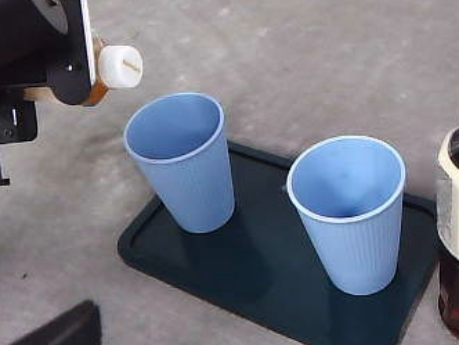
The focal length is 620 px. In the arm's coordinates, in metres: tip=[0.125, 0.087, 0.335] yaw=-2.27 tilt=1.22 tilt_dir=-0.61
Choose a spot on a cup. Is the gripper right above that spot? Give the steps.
Cup: at (347, 180)
Going straight down, the gripper lands: below the picture
Offset right in the picture ≈ -0.003 m
Offset up in the picture ≈ 0.281 m
Picture right, in the arm's axes = (cos(yaw), sin(yaw)) = (cos(-2.27), sin(-2.27)) = (-0.644, -0.765)
Picture up, in the arm's axes = (-sin(yaw), cos(yaw)) = (0.765, -0.644)
Move = offset right · picture right + offset up · picture up = -0.003 · (-0.644, -0.765) + 0.281 · (0.765, -0.644) = (0.217, -0.179) m
New position = tip + move = (0.125, 0.087) + (0.217, -0.179) = (0.342, -0.092) m
Distance to move = √(0.217² + (-0.179)²) = 0.281 m
Lined up (within 0.02 m)? 0.281 ≥ 0.02, so no
